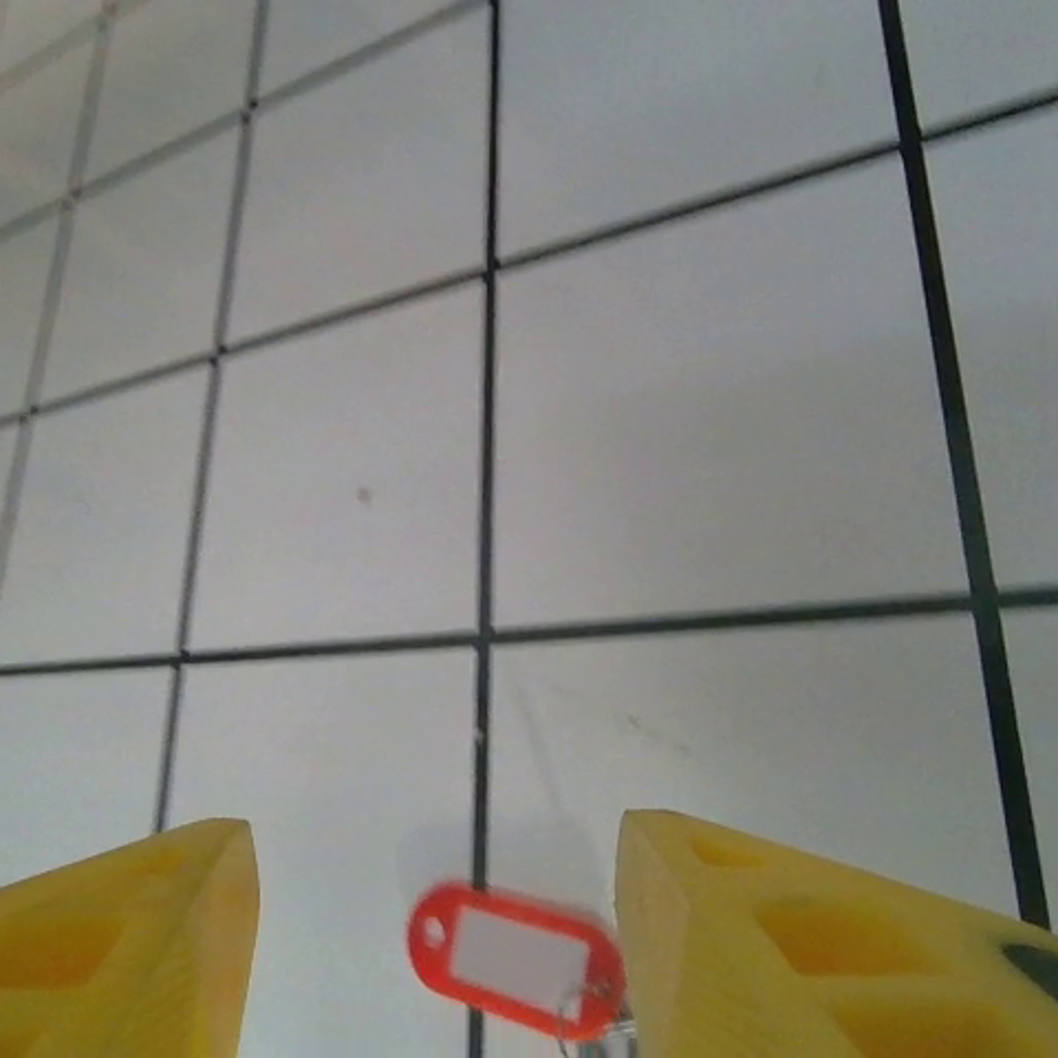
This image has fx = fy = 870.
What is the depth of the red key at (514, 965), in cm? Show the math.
True size ~ 2.5 cm
Edge pixels: (493, 1016), (542, 902)
Apparent size = sqrt((542 - 493)**2 + (1016 - 902)**2) = 124 px
Distance = focal length * true size / apparent size = 870 * 2.5 / 124 = 17.5 cm
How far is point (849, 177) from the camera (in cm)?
18.9
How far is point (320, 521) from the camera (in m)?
0.241
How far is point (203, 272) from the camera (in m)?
0.302
